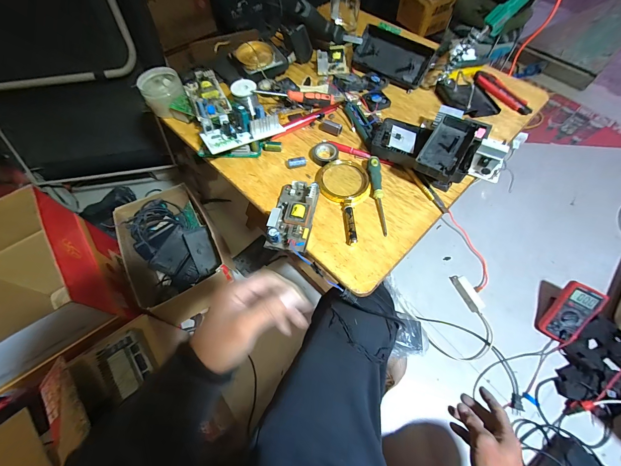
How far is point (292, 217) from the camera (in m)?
0.44
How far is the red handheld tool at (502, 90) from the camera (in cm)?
61.2
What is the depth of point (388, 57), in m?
0.63
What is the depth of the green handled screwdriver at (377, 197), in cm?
48.5
